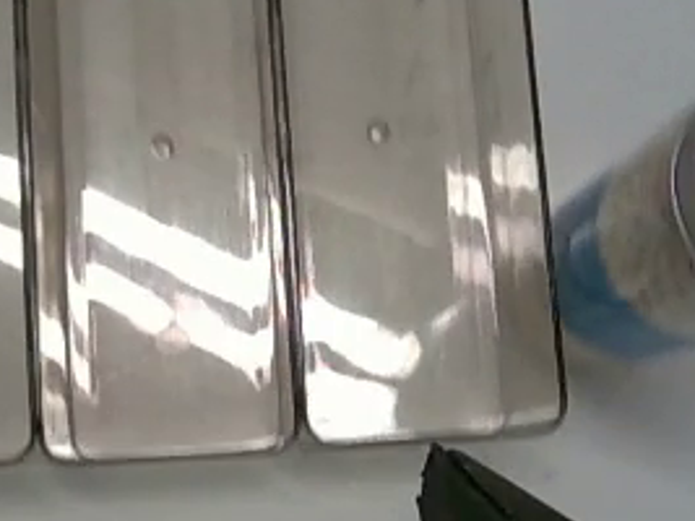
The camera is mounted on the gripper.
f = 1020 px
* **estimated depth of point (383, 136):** 15.2 inches
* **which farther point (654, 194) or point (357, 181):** point (357, 181)
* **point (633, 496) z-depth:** 14.6 inches
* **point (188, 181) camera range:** 14.8 inches
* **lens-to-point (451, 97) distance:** 15.4 inches
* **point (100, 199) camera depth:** 14.6 inches
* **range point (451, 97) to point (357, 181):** 1.8 inches
